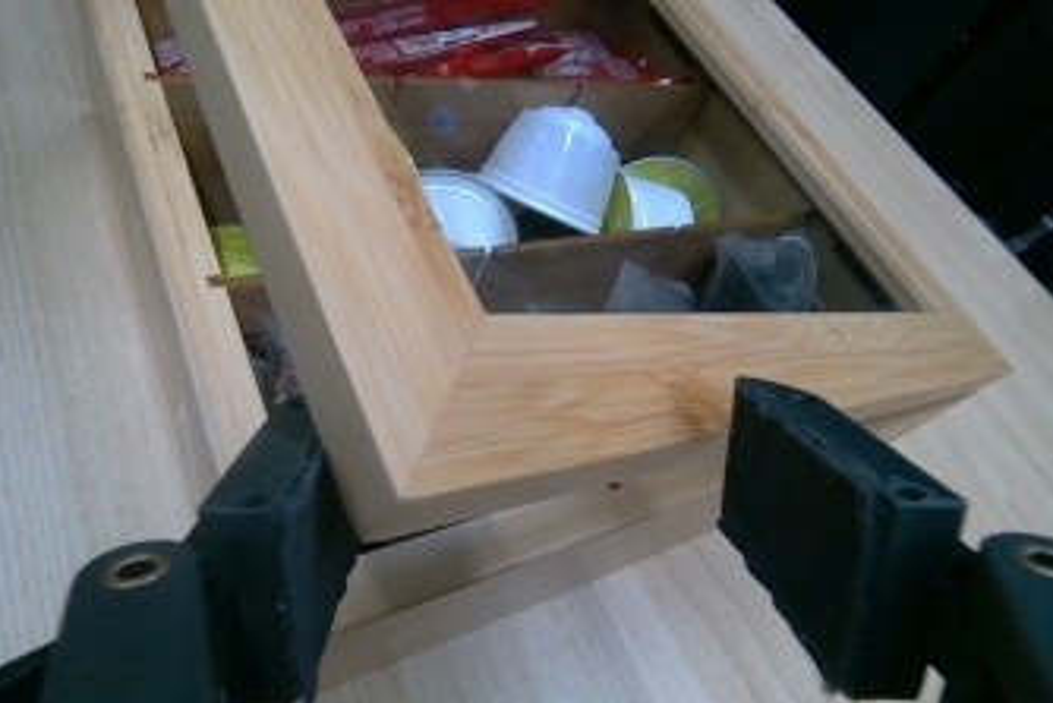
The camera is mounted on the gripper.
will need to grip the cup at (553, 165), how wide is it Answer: 3.9 cm
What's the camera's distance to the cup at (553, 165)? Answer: 22.1 cm
